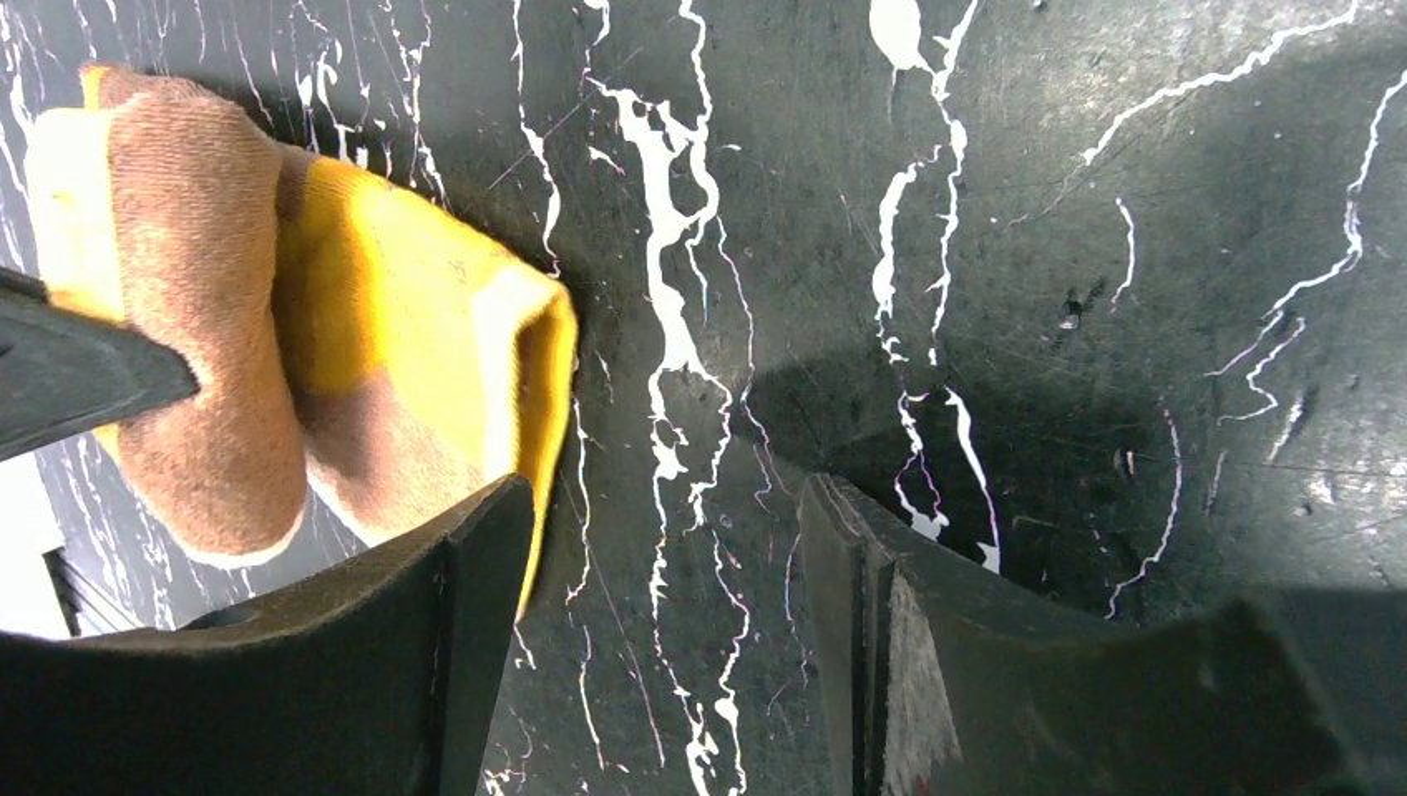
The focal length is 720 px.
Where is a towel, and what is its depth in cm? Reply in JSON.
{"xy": [374, 339], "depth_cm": 21.0}
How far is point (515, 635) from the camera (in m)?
0.240
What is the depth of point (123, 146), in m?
0.160
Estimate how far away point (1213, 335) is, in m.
0.106
